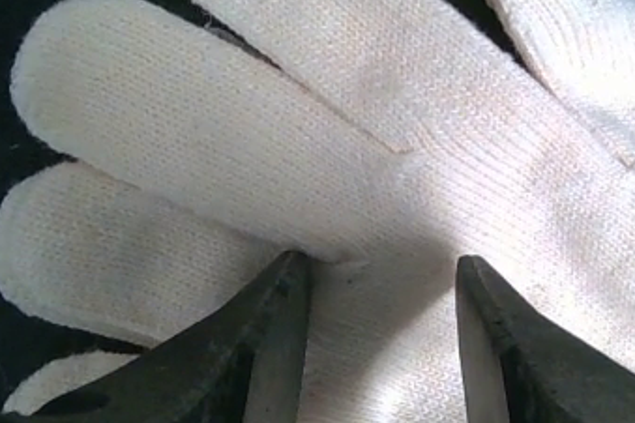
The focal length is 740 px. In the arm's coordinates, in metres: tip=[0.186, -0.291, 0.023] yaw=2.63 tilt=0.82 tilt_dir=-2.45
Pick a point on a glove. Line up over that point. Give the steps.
Glove: pixel (392, 148)
Going straight down, the gripper lands at: (381, 270)
Gap right in the picture ≈ 0.001 m
Gap up in the picture ≈ 0.026 m
Picture right, in the arm's axes = (cos(yaw), sin(yaw)) = (cos(2.63), sin(2.63)) = (-0.872, 0.490)
Picture up, in the arm's axes = (-sin(yaw), cos(yaw)) = (-0.490, -0.872)
Move = gap right × picture right + gap up × picture up = 0.001 × (-0.872, 0.490) + 0.026 × (-0.490, -0.872) = (-0.014, -0.022) m
Target = tip + move = (0.186, -0.291) + (-0.014, -0.022) = (0.172, -0.313) m
Distance to move = √((-0.014)² + (-0.022)²) = 0.026 m
Lined up already (within 0.02 m)? 0.026 ≥ 0.02, so no
